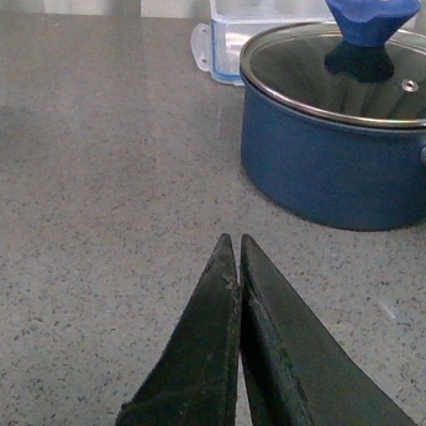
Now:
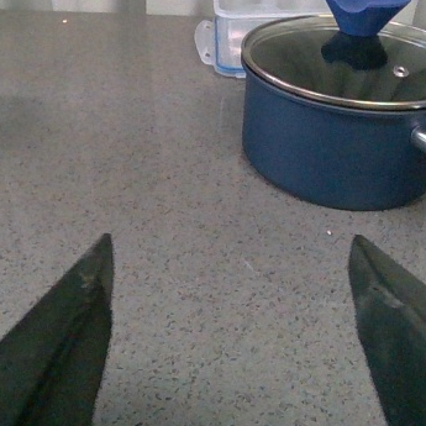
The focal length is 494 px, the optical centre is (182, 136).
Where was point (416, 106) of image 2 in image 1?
out of view
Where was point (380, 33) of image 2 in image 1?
[387, 43]
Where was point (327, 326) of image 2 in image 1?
hidden
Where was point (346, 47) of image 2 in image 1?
[350, 58]
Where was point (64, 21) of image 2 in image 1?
[56, 24]
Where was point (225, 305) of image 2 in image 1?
hidden
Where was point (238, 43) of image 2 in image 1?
[237, 51]
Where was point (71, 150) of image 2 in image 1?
[61, 164]
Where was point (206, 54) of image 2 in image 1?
[203, 60]
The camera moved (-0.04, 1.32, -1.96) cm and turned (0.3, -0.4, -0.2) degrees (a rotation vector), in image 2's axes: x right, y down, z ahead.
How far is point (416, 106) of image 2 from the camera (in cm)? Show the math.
In image 1: out of view, so can't triangulate
Depth by eye: about 29.9 cm
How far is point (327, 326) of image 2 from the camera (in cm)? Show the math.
In image 1: hidden, so can't triangulate
Depth by eye: about 26.6 cm
